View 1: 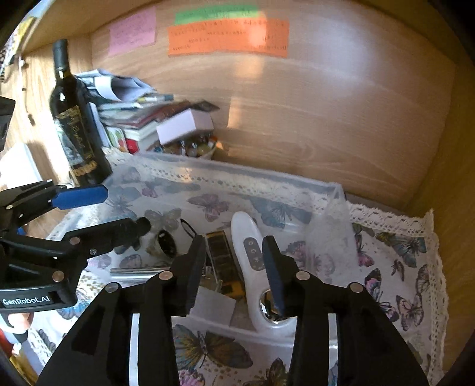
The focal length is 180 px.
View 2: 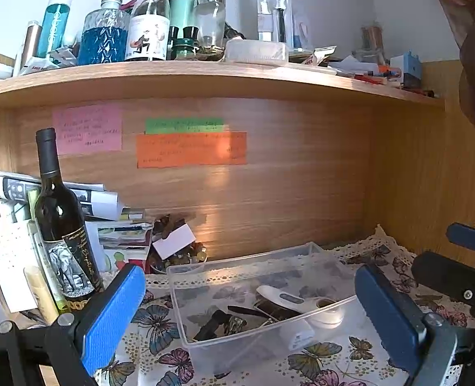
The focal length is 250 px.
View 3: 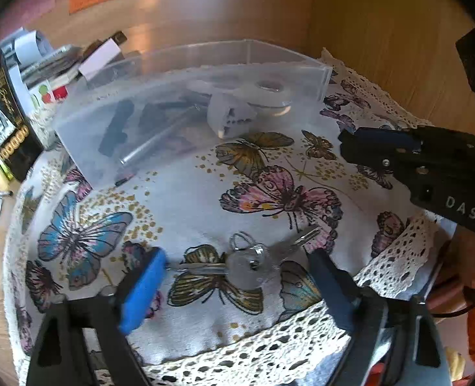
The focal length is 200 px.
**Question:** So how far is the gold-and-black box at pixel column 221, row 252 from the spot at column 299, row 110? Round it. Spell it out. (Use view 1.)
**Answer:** Twenty-three centimetres.

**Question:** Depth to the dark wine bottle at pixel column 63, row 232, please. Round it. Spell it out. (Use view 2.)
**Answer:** Twenty-five centimetres.

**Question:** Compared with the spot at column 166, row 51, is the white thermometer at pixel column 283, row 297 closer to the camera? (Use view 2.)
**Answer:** No.

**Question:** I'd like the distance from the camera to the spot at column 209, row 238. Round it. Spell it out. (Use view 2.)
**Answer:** Fifty-one centimetres.

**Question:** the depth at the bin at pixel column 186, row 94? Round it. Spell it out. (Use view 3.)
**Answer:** Thirteen centimetres.

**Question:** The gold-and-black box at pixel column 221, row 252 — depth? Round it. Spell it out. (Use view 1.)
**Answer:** Eighteen centimetres.

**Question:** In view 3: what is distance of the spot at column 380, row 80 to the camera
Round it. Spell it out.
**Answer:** Twenty-six centimetres.

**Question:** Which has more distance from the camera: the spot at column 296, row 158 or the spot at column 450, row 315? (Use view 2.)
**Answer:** The spot at column 296, row 158.

